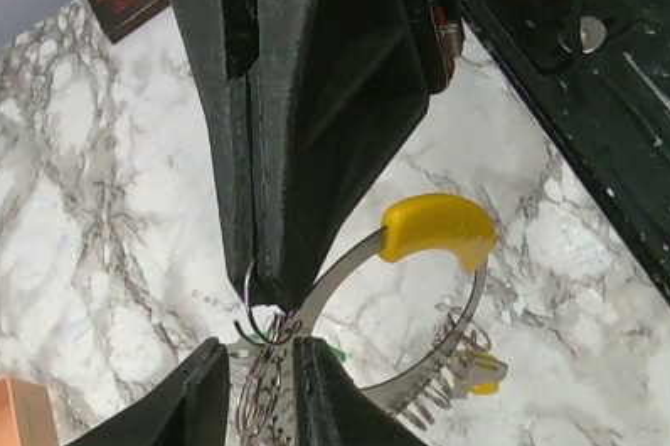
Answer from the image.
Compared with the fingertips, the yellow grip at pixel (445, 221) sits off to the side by fifty-one millimetres right.
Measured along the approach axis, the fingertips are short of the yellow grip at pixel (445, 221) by forty-nine millimetres.
